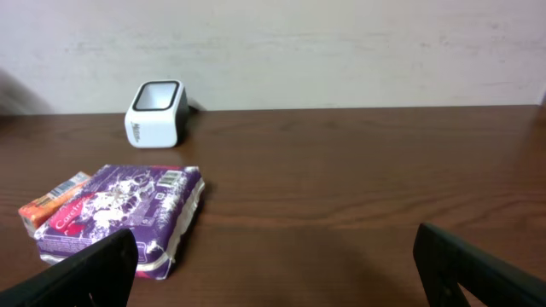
**Question:** Would you need to slide right to line up with the small orange packet? Write 1 for yes and 0 for no.
**Answer:** 0

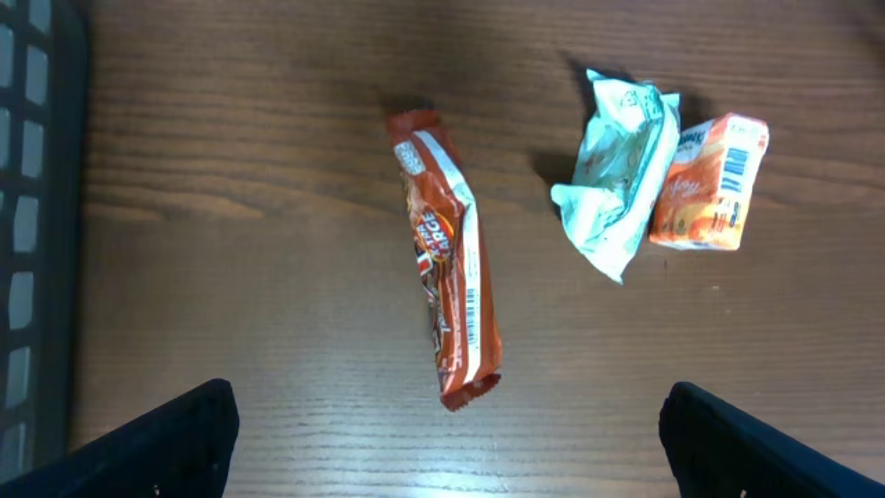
**Question:** Would you need to slide right to line up with the teal packet near (631, 136)? Write 1 for yes and 0 for no.
**Answer:** 1

